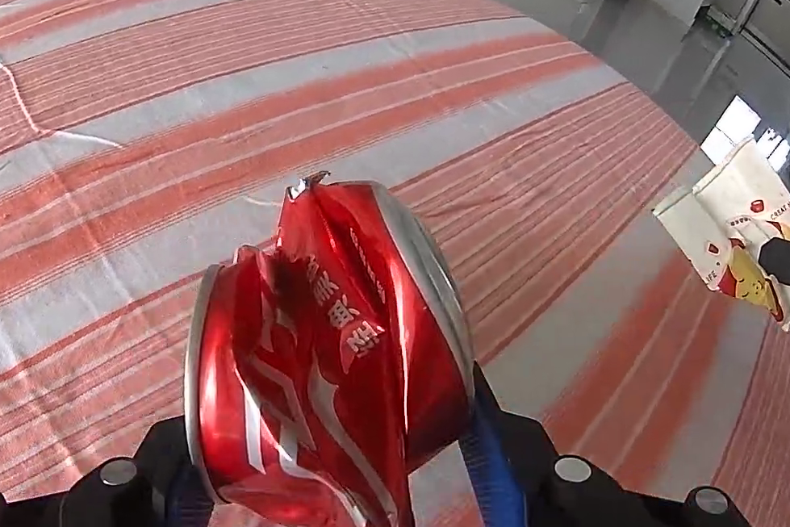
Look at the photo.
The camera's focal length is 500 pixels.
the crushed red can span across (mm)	55
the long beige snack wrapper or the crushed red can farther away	long beige snack wrapper
